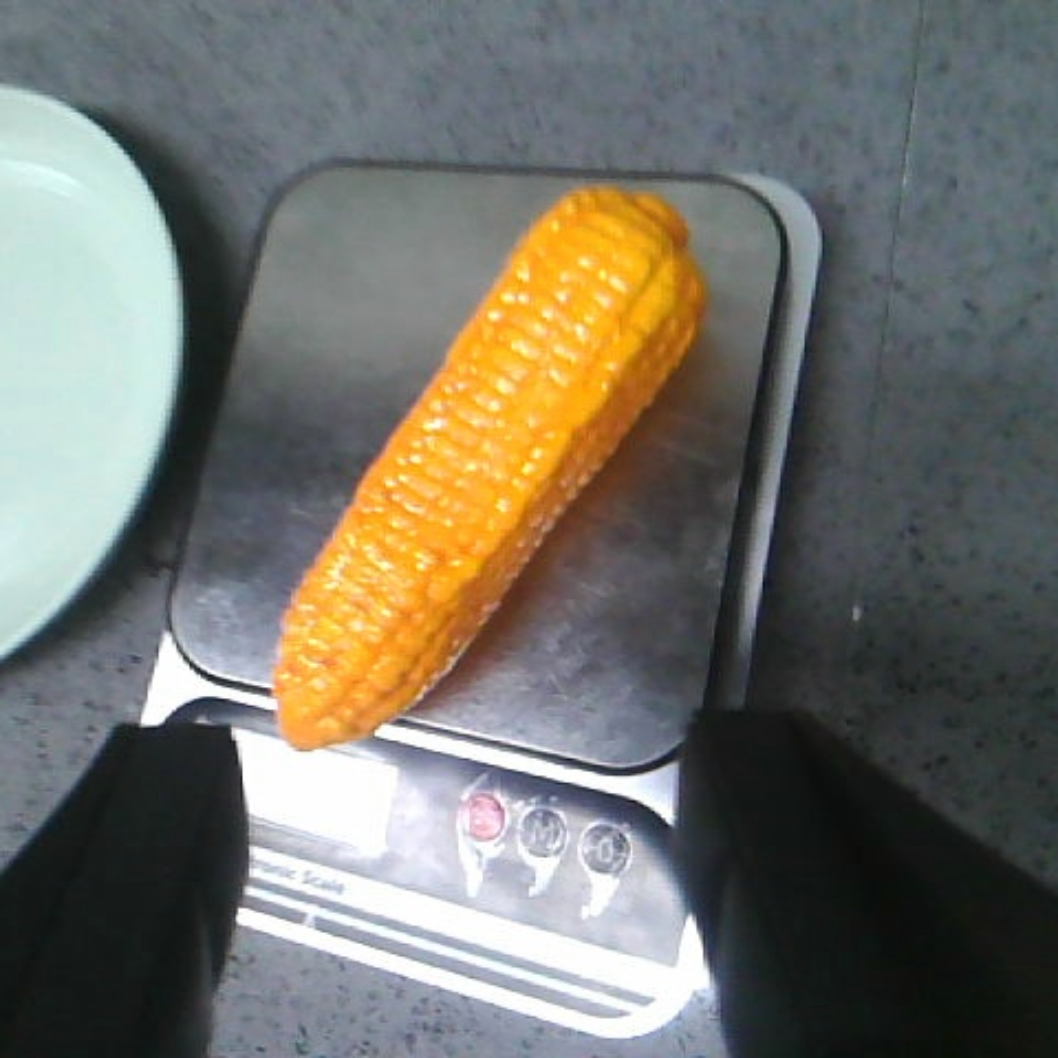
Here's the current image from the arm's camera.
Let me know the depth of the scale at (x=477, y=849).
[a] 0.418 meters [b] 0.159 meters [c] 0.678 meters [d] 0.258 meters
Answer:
d
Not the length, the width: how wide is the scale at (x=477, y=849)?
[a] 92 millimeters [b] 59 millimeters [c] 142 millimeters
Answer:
c
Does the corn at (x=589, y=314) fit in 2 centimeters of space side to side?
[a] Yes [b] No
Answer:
b
